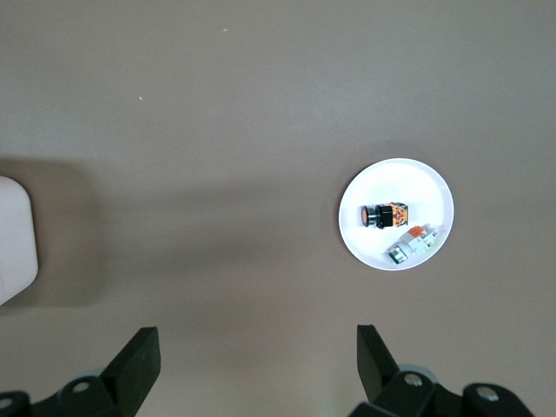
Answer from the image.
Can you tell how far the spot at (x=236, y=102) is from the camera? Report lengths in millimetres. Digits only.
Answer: 525
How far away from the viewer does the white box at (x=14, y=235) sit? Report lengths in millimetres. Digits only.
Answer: 506
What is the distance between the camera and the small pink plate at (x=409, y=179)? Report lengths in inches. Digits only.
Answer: 21.4
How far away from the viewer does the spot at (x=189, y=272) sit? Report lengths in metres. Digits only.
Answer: 0.579
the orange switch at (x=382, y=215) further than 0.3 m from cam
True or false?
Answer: true
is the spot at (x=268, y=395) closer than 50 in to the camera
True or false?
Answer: true
